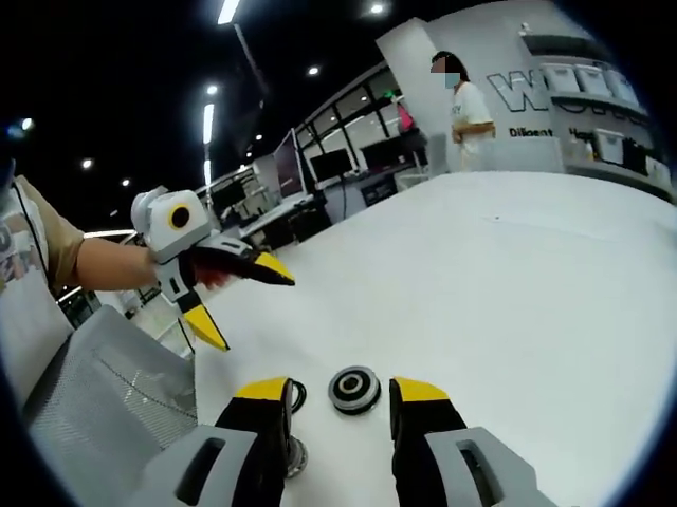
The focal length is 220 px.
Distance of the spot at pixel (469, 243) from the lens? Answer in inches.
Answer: 12.9
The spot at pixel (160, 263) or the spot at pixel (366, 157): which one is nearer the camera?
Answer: spot at pixel (160, 263)
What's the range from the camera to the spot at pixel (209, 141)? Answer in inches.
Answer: 99.5
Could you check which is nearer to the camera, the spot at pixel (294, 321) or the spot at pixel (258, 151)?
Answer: spot at pixel (294, 321)
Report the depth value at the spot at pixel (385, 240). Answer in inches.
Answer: 18.0
